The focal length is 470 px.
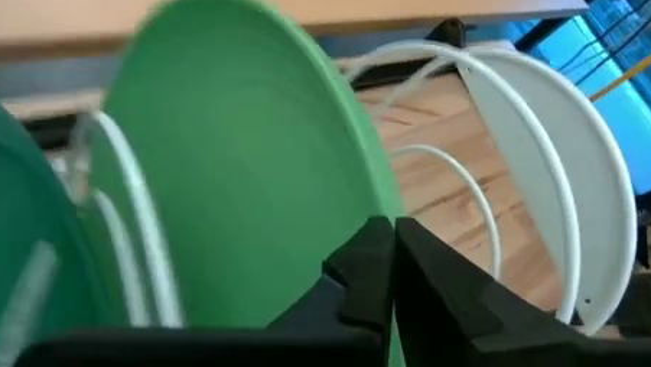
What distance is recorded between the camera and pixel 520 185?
0.236m

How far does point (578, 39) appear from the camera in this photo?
246.2 cm

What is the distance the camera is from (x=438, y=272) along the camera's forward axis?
0.075 metres

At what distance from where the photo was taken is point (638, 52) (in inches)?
92.60

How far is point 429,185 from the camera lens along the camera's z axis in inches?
19.69

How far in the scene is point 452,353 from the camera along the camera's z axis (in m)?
0.062

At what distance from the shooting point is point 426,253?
0.083m

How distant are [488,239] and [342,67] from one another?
24.6cm

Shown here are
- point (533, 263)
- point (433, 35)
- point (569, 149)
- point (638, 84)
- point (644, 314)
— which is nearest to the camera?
point (569, 149)

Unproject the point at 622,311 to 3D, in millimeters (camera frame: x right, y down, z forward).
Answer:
(185, 79, 288)

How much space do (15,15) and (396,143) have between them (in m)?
0.358

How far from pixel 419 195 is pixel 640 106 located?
9.565 ft

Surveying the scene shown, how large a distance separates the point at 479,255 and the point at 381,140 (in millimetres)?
158

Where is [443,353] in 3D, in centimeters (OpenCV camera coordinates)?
(1.7, 2.4, 6.6)

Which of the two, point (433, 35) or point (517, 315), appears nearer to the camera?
point (517, 315)

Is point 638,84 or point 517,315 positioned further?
point 638,84

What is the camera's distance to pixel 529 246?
0.538 metres
